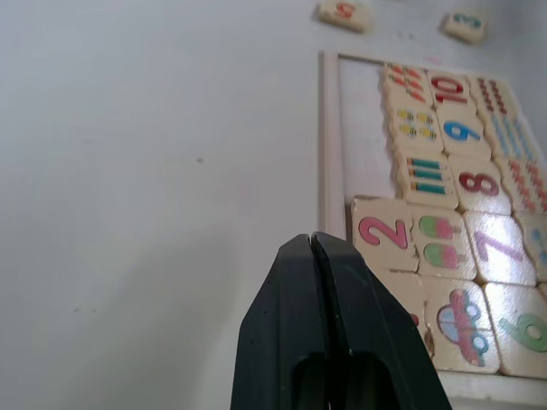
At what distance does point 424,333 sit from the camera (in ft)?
0.430

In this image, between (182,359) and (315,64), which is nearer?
(182,359)

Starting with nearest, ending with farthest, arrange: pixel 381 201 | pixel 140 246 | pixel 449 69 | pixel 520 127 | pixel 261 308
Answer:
pixel 261 308
pixel 140 246
pixel 381 201
pixel 520 127
pixel 449 69

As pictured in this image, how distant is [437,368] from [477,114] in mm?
158

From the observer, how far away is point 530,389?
0.128 meters

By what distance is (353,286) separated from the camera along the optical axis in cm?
7.1

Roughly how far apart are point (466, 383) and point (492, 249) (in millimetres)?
61

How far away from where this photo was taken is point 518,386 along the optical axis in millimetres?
128

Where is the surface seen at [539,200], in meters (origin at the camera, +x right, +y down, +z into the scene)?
(0.137, -0.003, 0.180)

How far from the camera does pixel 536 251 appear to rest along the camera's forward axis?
161 mm

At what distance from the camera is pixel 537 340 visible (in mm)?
137

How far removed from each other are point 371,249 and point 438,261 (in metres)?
0.029

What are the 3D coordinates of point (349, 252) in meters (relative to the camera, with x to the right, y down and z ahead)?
(0.018, 0.011, 0.083)

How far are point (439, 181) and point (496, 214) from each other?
3.1 cm

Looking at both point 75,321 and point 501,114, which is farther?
point 501,114

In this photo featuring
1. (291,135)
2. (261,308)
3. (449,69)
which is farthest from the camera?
(449,69)

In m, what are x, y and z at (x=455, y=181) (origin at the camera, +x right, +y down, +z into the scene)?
(0.092, -0.012, 0.178)

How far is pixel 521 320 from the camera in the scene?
14.0 cm

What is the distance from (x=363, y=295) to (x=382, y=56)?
0.215 meters

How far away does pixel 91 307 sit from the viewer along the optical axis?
126mm

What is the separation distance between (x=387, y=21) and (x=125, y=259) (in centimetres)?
25.0

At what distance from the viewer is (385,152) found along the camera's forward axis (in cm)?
18.8

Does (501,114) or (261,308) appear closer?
(261,308)
